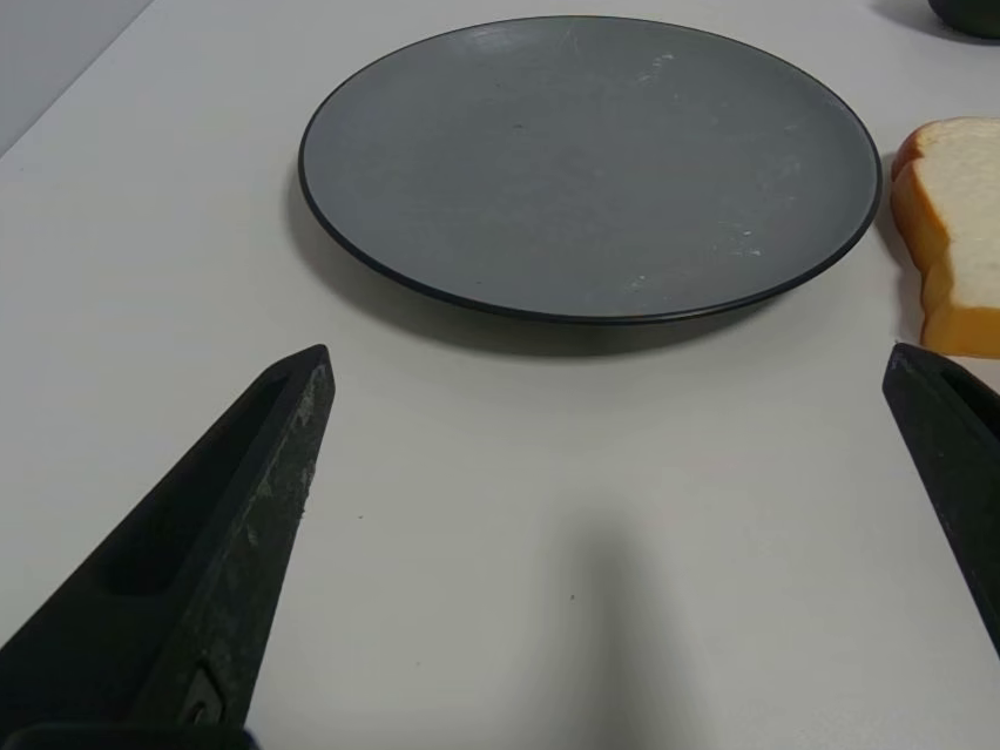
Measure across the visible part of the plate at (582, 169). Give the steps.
Physical span ≈ 21.9 cm
Opposite edges: (299, 170), (880, 170)
Span in the image = 880 − 299 = 581 px
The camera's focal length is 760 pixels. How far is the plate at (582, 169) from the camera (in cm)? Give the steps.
Depth = focal length × physical span / span in the image = 760 × 21.9 / 581 = 28.6 cm
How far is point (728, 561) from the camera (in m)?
0.202
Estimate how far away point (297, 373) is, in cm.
11.0
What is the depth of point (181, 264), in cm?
28.5
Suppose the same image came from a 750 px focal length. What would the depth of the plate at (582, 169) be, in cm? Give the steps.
Depth = focal length × physical span / span in the image = 750 × 21.9 / 581 = 28.3 cm
